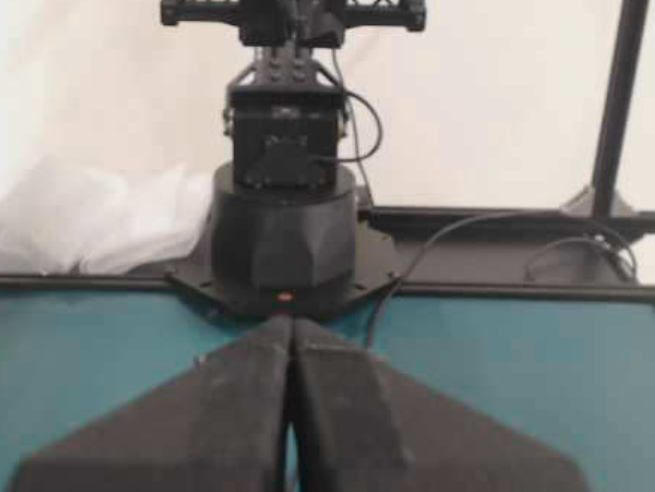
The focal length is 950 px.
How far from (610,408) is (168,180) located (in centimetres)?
45.7

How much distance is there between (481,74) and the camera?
1.22m

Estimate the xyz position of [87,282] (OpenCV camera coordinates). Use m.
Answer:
(-0.198, 0.030, 0.778)

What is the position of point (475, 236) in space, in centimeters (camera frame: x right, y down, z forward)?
(13.5, -0.9, 88.4)

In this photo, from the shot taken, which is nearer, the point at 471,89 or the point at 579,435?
the point at 579,435

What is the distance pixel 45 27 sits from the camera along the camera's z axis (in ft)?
3.89

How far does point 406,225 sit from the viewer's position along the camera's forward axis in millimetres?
900

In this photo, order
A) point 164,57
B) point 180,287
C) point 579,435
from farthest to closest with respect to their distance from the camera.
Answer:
point 164,57
point 180,287
point 579,435

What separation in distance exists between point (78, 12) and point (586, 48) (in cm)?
62.8

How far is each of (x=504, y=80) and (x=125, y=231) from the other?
23.10 inches

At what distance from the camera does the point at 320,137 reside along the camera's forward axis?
0.73 meters

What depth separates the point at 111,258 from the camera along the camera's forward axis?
0.81m

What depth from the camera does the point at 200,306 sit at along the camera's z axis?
757 mm

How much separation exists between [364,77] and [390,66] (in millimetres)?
35

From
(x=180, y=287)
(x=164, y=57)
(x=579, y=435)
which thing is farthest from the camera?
(x=164, y=57)

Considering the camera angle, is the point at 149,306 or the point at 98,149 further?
the point at 98,149

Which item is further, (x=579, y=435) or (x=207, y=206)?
(x=207, y=206)

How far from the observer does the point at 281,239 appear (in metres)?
0.74

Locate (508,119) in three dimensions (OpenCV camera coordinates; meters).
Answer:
(0.230, -0.161, 1.244)

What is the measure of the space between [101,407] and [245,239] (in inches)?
7.24

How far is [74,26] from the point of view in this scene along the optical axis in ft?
3.89

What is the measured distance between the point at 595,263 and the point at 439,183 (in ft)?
1.49

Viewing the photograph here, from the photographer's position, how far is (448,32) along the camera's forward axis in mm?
1200
